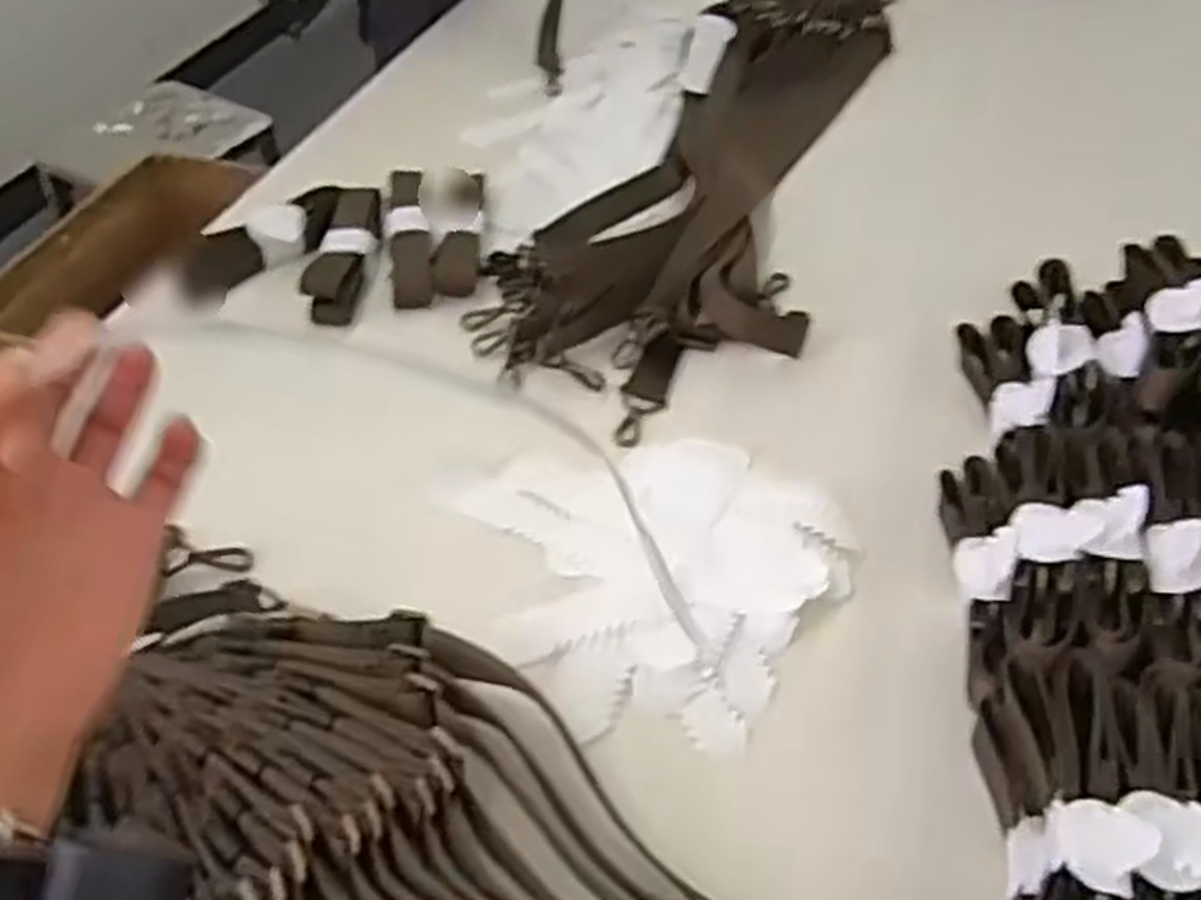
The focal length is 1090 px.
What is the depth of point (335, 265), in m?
1.02
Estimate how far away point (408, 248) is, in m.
1.05
